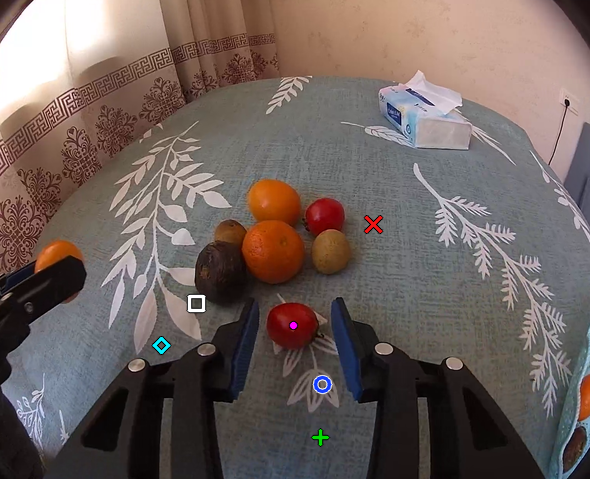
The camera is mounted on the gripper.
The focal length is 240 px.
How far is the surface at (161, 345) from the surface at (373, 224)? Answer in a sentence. The vector from the surface at (161, 345) to the surface at (373, 224) has a length of 18.0 centimeters.
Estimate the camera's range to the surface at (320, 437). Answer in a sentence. The range from the camera to the surface at (320, 437) is 9.1 centimeters.
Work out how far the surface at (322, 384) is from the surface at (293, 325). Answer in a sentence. The real-world distance between the surface at (322, 384) and the surface at (293, 325) is approximately 3.8 centimeters.
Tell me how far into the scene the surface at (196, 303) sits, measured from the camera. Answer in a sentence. The surface at (196, 303) sits 15.1 centimeters from the camera.
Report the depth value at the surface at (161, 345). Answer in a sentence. From where the picture was taken, the surface at (161, 345) is about 13.1 centimeters away.
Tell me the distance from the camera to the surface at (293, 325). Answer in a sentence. Looking through the camera, the surface at (293, 325) is about 11.7 centimeters away.
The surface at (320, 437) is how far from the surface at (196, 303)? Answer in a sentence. Taking depth into account, the surface at (196, 303) and the surface at (320, 437) are 11.7 centimeters apart.
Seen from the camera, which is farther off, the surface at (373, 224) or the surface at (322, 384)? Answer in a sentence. Of the surface at (373, 224) and the surface at (322, 384), the one sitting further away is the surface at (373, 224).
